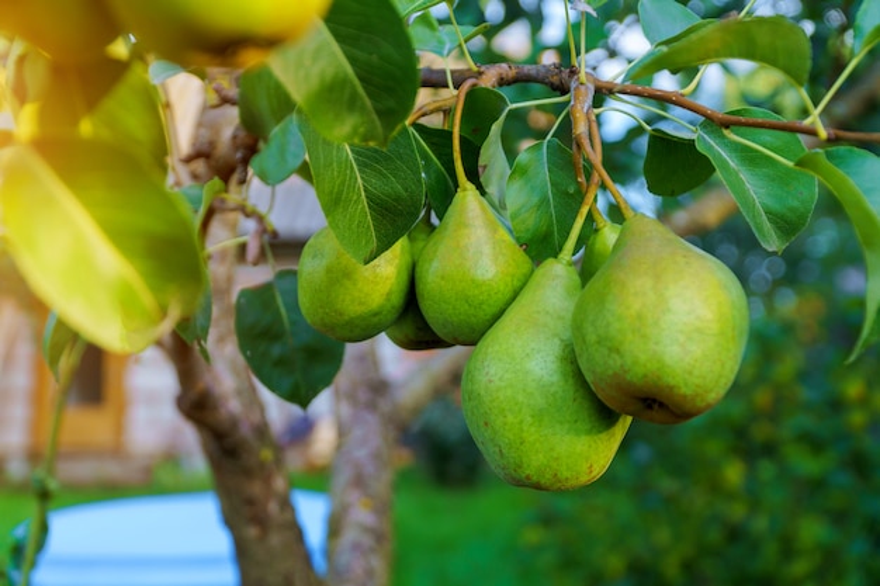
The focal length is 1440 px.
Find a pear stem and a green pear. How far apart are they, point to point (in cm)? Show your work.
Pear stem: pixel (592, 138), depth ~ 60.3 cm
Green pear: pixel (540, 391), depth ~ 57.5 cm
Offset across the image ~ 10.7 cm
Depth offset = 60.3 - 57.5 = 2.8 cm
Distance = sqrt(offset across the image**2 + depth offset**2) = sqrt(10.7**2 + 2.8**2) = 11.1 cm
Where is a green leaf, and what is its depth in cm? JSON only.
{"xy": [733, 45], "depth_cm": 54.4}
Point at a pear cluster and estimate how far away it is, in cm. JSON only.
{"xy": [547, 329], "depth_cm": 58.8}
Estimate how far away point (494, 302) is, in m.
0.632
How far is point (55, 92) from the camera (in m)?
0.427
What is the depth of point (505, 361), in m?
0.582
